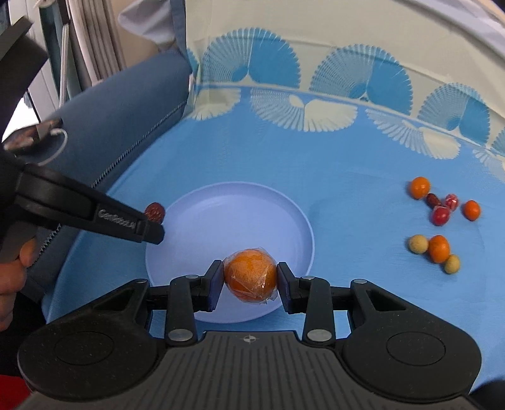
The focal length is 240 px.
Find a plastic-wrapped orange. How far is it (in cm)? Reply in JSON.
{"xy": [250, 278], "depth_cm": 13.1}
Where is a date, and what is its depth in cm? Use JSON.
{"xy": [155, 212], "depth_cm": 21.2}
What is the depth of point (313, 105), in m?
0.536
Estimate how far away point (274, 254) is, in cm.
27.6
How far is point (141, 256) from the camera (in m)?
0.288
